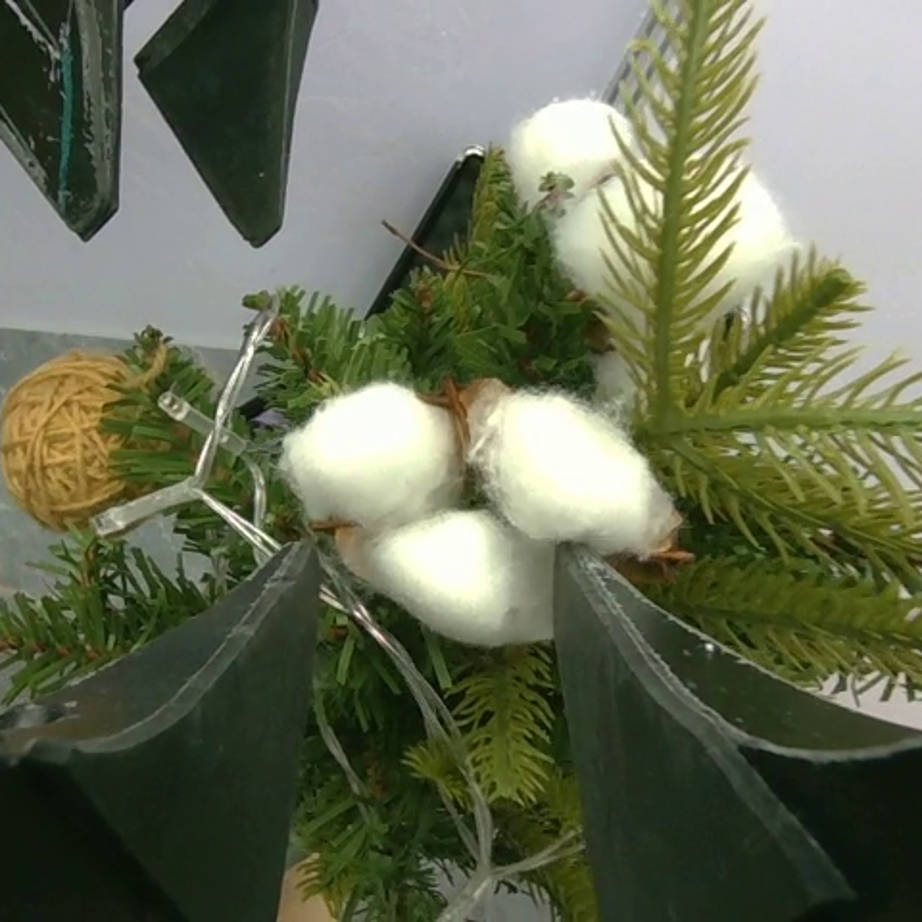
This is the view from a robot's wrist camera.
Does nudging the white cotton ball ornament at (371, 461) on its left side, as the camera sees it, move it closer or farther, relative to the white tuft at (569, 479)? closer
Turn the photo upside down with a half-turn. Is the white tuft then to the right or left of the white cotton ball ornament? left
